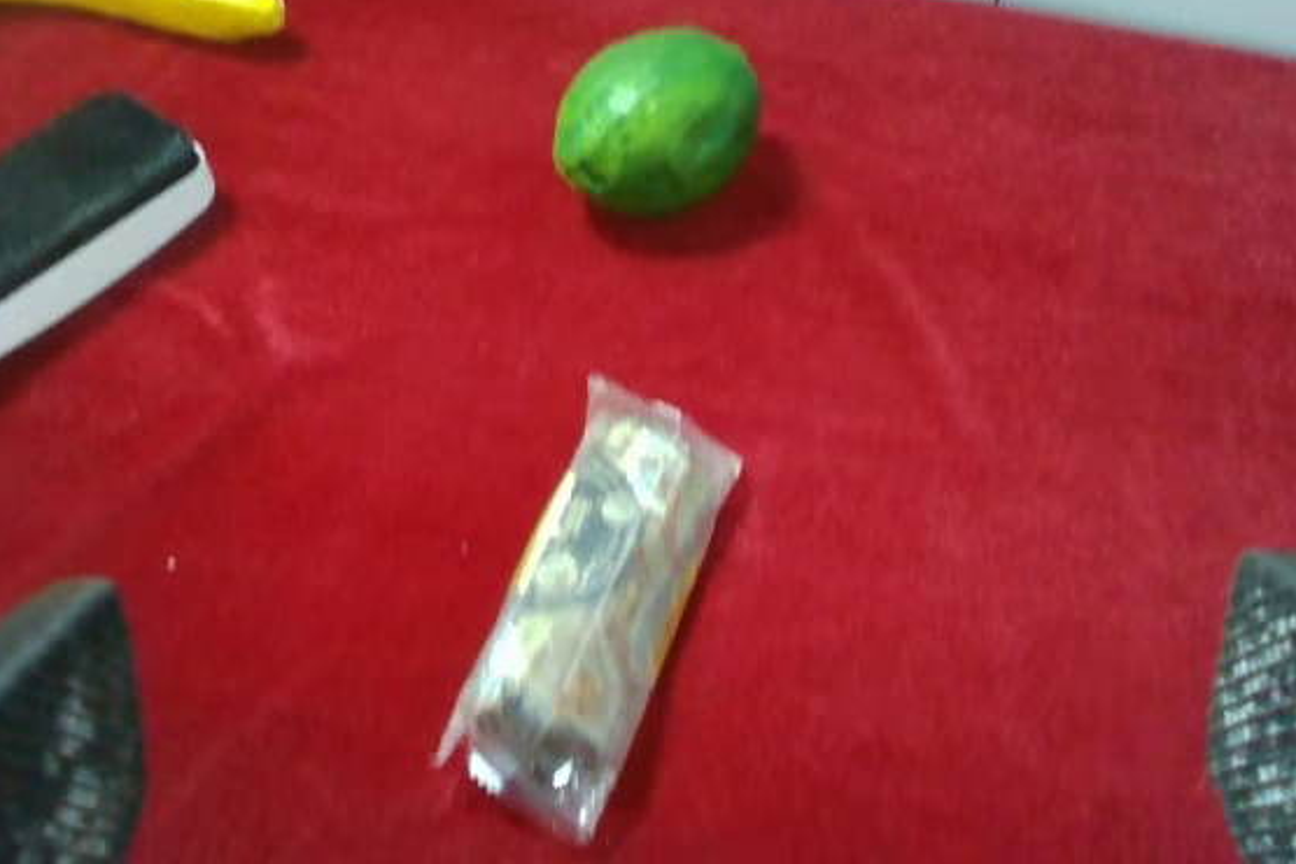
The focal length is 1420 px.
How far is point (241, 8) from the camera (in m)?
0.595
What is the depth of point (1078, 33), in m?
0.634
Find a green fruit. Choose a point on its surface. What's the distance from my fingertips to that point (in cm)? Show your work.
Where the fingertips would meet: at (662, 660), depth ≈ 12.0 cm
Green fruit: at (660, 112), depth ≈ 51.1 cm
Forward = object depth − fingertip depth = 51.1 − 12.0 = 39.1 cm
Right of the fingertips ≈ 0.8 cm
Down from the fingertips ≈ -10.0 cm
Total distance = √(forward² + right² + down²) = √(39.1² + 0.8² + (-10.0)²) = 40.4 cm
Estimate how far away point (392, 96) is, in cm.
59.4
